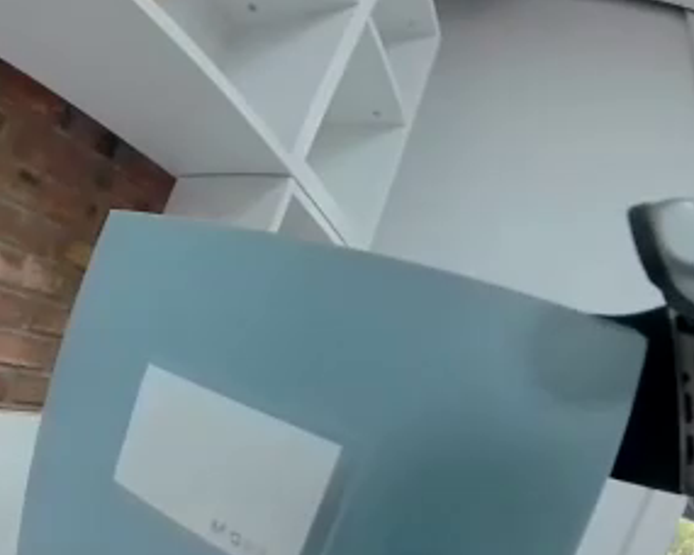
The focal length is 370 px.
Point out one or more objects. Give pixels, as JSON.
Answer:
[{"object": "teal box", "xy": [327, 446]}]

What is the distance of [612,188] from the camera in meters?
0.982

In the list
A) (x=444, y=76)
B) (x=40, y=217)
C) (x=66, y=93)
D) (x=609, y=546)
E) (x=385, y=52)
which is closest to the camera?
(x=66, y=93)

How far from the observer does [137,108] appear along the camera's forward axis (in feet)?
1.369

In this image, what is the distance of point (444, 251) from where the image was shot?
1069 millimetres

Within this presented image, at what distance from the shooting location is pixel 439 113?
1.253 metres

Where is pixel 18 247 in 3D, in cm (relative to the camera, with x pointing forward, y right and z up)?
(42.4, -46.2, 7.5)

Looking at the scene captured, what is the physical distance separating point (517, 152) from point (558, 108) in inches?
9.13

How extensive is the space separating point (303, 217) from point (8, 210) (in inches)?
16.86

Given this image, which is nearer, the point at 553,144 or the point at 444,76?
the point at 553,144

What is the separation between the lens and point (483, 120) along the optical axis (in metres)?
1.192

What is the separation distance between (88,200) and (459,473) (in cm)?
64.0

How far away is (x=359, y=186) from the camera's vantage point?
789 millimetres

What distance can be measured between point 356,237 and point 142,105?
42.6 centimetres

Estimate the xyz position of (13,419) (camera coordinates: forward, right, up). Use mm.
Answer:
(359, -458, -166)

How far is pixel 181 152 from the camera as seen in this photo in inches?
20.00

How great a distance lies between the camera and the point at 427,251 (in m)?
1.084

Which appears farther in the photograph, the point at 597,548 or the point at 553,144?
the point at 553,144
